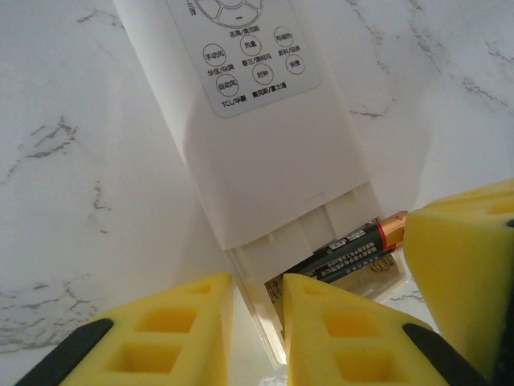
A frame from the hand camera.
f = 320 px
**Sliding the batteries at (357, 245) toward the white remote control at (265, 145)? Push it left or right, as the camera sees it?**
Left.

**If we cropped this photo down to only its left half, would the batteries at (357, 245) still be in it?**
No.

